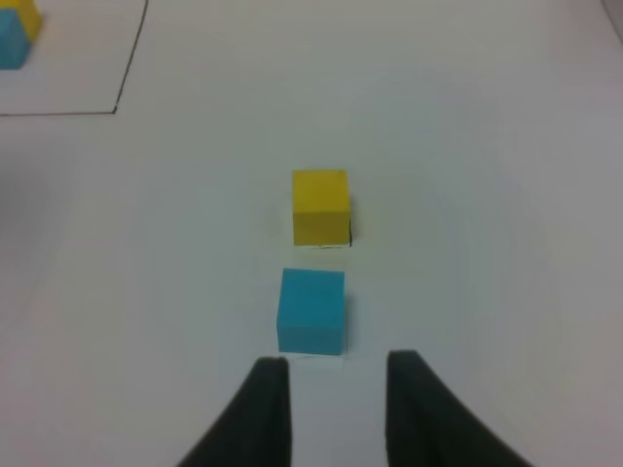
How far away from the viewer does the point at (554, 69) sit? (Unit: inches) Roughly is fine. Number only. 23
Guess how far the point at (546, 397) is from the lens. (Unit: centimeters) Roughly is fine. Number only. 10
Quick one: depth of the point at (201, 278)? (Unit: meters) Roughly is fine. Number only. 0.43
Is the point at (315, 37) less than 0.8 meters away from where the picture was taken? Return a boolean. True
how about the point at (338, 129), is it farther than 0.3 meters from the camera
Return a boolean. True
